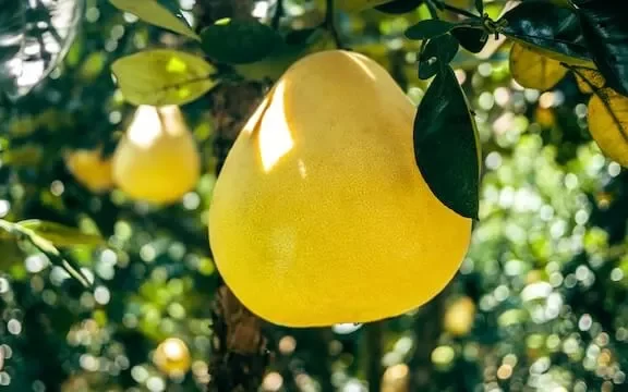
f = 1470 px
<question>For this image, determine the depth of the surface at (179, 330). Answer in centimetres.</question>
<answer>about 247.0 cm</answer>
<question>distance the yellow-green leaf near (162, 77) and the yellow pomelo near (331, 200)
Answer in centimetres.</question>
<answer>about 25.3 cm</answer>
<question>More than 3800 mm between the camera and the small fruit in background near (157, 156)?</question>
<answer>no</answer>
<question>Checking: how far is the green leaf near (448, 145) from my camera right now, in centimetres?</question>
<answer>about 85.5 cm</answer>
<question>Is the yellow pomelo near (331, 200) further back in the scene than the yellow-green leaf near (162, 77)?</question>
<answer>no</answer>
